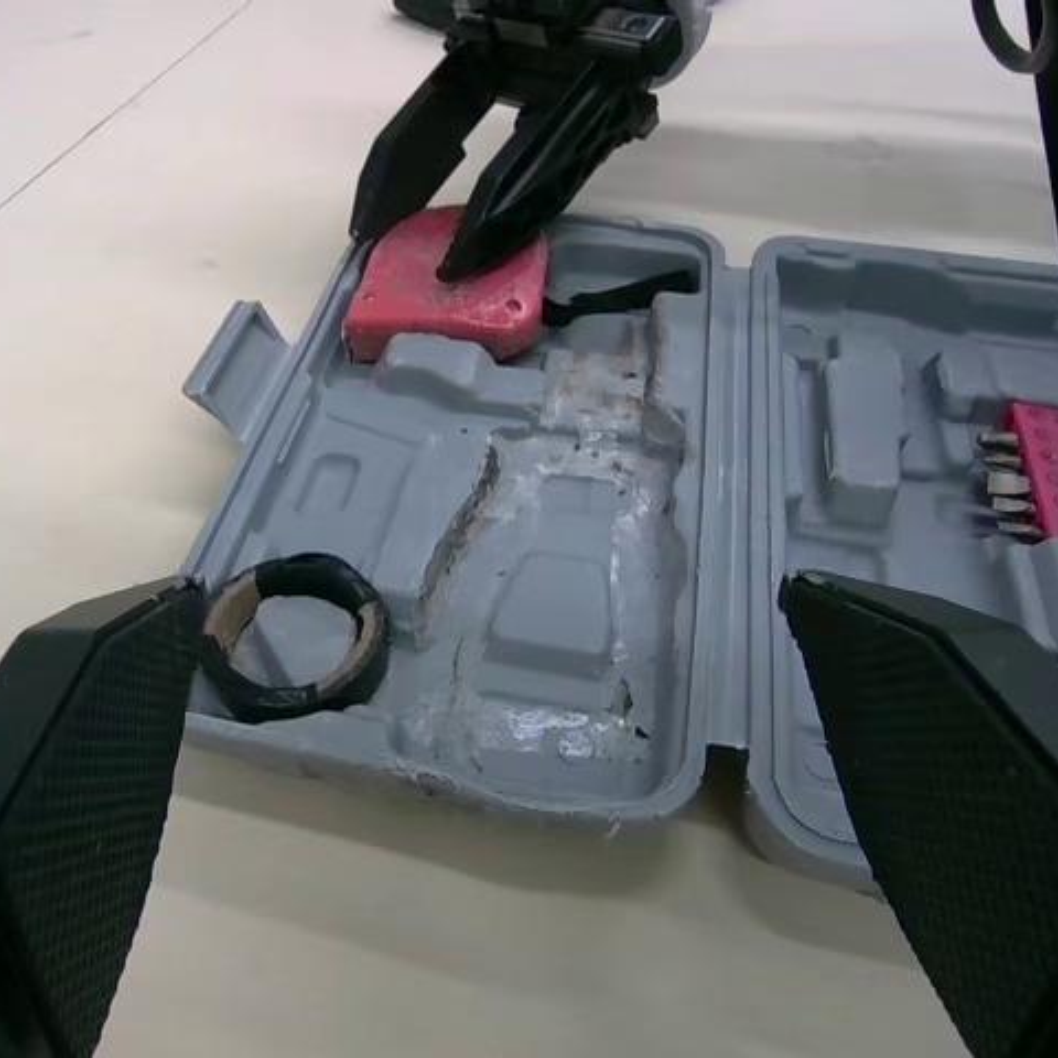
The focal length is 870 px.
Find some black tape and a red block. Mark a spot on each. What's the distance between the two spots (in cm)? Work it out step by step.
Black tape: at (327, 578), depth ~ 20.1 cm
Red block: at (492, 309), depth ~ 25.3 cm
Offset in the image plane ~ 8.7 cm
Depth offset = 25.3 - 20.1 = 5.2 cm
Total distance = sqrt(offset in the image plane**2 + depth offset**2) = sqrt(8.7**2 + 5.2**2) = 10.1 cm
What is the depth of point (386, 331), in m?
0.256
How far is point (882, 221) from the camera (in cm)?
32.0
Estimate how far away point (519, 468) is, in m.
0.237
